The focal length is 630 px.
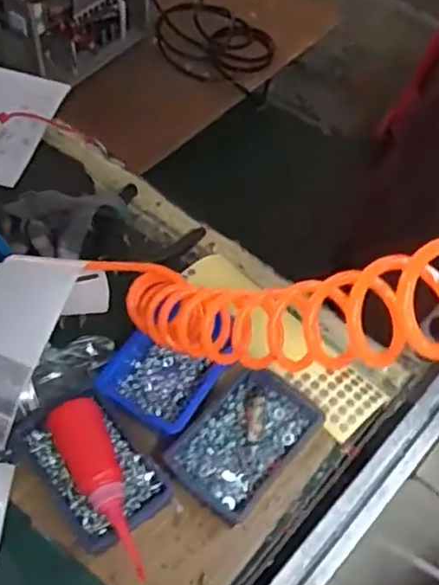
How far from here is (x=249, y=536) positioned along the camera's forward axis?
58.5 cm

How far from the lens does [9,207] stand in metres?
0.758

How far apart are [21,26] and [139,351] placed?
4.932 ft

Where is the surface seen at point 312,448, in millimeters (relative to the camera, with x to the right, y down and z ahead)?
(94, 160, 641)

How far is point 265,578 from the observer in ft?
1.946

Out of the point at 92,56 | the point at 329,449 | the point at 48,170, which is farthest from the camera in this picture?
the point at 92,56

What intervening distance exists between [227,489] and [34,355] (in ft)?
0.722

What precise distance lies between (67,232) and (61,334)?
132 mm

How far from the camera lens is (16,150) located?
0.880 metres

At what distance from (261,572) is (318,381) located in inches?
8.10

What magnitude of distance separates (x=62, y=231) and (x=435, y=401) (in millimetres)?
473

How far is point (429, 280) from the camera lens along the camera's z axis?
0.362 meters

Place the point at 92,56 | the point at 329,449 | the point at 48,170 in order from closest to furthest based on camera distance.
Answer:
the point at 329,449 < the point at 48,170 < the point at 92,56

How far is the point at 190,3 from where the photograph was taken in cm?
225.3

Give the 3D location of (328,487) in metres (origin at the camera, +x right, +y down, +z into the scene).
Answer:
(0.111, 0.200, 0.639)

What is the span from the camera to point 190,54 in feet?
7.066

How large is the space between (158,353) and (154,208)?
23.4cm

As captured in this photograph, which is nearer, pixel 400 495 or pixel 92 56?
pixel 400 495

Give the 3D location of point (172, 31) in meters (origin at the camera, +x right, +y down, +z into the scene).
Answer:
(-0.159, -0.857, 2.194)

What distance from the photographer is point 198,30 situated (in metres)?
2.216

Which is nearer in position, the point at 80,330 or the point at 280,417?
the point at 280,417

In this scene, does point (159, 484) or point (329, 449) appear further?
point (329, 449)

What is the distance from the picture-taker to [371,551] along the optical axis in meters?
0.604
